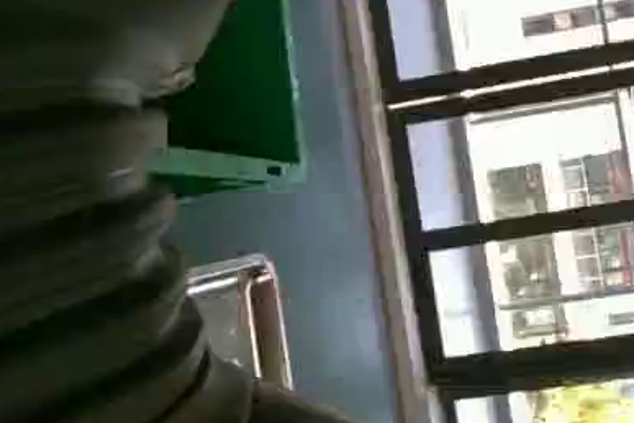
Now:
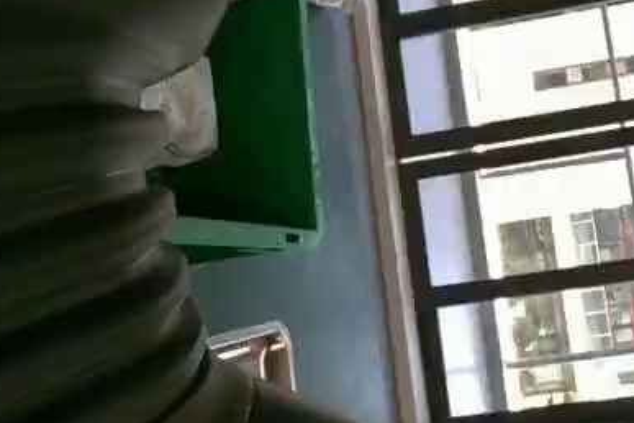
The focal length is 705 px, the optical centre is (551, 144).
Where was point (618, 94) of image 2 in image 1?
[606, 38]
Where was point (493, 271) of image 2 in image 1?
[484, 215]
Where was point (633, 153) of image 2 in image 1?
[621, 98]
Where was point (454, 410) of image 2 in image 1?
[448, 351]
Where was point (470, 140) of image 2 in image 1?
[459, 85]
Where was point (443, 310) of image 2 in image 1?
[434, 254]
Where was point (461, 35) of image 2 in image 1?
out of view
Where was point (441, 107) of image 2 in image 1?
[429, 54]
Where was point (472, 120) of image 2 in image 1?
[460, 65]
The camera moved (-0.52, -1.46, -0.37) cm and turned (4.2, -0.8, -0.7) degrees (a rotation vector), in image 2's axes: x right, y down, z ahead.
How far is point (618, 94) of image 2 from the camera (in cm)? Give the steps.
Same point in image 1: (606, 38)
Lens distortion: small
Corrected for the turn = (606, 38) rotated by (-4.2, 0.8, 0.7) degrees = (616, 91)
Parallax in y = 91 - 94 = -3 px, too small to triangulate
Depth by eye ≈ 308.2 cm
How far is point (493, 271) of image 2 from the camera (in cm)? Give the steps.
Same point in image 1: (484, 215)
Lens distortion: small
Corrected for the turn = (484, 215) rotated by (-4.2, 0.8, 0.7) degrees = (492, 267)
Parallax in y = 267 - 271 = -4 px, too small to triangulate
Depth by eye ≈ 307.7 cm
